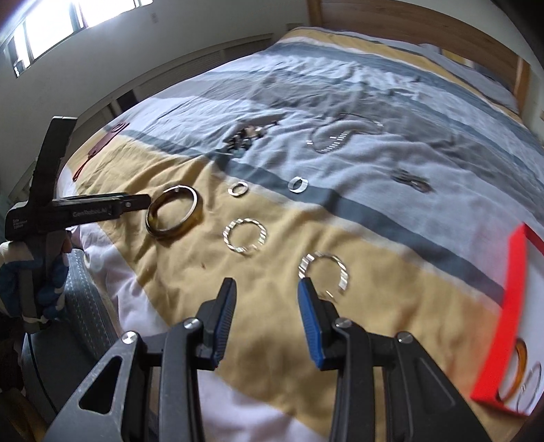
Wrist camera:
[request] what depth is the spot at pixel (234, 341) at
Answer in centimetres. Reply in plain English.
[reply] The estimated depth of the spot at pixel (234, 341) from the camera is 13.1 cm.
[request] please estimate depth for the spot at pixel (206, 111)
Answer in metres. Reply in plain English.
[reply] The spot at pixel (206, 111) is at a depth of 0.409 m.
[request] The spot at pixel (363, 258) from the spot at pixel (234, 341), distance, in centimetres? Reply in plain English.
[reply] As the crow flies, the spot at pixel (363, 258) to the spot at pixel (234, 341) is 12.5 cm.
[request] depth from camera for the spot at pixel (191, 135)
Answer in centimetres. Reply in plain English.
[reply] In camera coordinates, the spot at pixel (191, 135) has a depth of 34.1 cm.
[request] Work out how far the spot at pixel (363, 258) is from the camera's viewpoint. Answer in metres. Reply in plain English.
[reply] The spot at pixel (363, 258) is at a depth of 0.171 m.
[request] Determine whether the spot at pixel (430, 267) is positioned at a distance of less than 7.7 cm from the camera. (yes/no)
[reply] no
